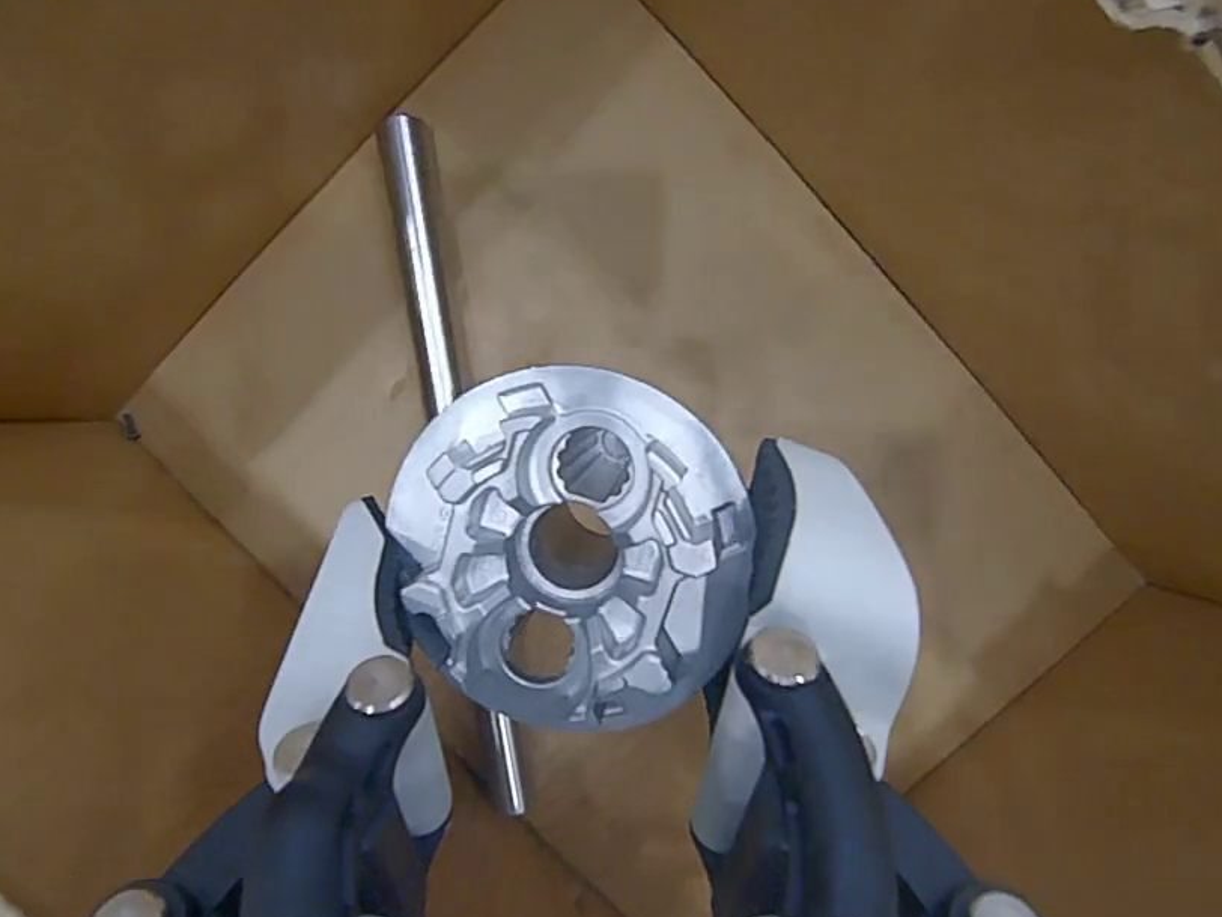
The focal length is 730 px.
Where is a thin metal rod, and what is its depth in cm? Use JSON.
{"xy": [419, 249], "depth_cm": 22.5}
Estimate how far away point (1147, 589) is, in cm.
24.3
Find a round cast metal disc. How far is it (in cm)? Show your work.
Pixel: (504, 621)
Opposite edges: (570, 366), (570, 731)
Apparent size = 731 − 366 = 365 px
Physical size ≈ 5.7 cm
Distance from the camera = focal length × physical size ÷ apparent size = 730 × 5.7 ÷ 365 = 11.4 cm
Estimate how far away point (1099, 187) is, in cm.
13.3
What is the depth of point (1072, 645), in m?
0.25
